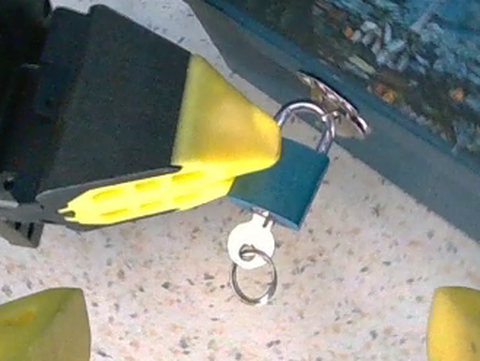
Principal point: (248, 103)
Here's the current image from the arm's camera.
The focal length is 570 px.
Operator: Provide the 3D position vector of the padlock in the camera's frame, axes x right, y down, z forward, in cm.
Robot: 1.5, 2.3, 17.5
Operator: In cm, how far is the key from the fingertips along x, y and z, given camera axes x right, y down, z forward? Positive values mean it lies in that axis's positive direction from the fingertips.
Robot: -0.1, 0.8, 8.2
